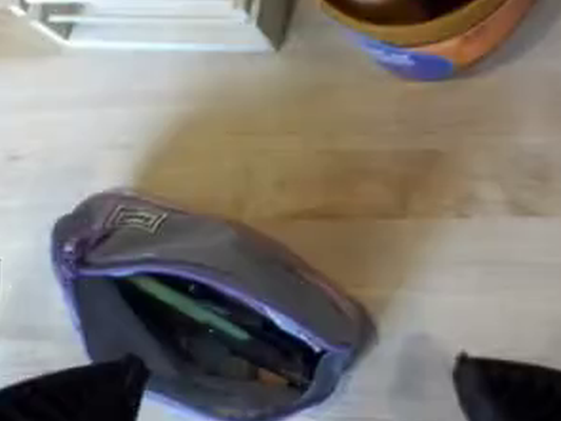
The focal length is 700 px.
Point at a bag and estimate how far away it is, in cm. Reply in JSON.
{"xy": [236, 282], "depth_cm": 38.5}
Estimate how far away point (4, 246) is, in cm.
56.2
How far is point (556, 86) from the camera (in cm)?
43.0
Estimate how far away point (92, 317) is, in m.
0.430
